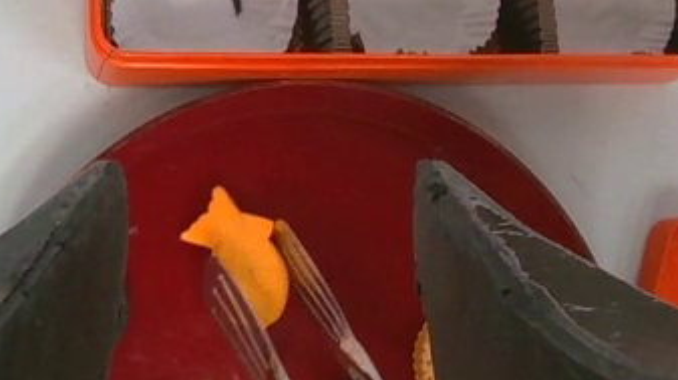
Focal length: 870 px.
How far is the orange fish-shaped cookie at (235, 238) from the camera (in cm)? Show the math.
Real size ≈ 5.3 cm
Edges: (207, 207), (288, 294)
Size in the image = √((288 - 207)² + (294 - 207)²) = 119 px
Depth = focal length × real size / size in the image = 870 × 5.3 / 119 = 38.7 cm
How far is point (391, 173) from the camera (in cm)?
41.7
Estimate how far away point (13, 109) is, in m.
0.38
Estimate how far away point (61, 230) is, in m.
0.11
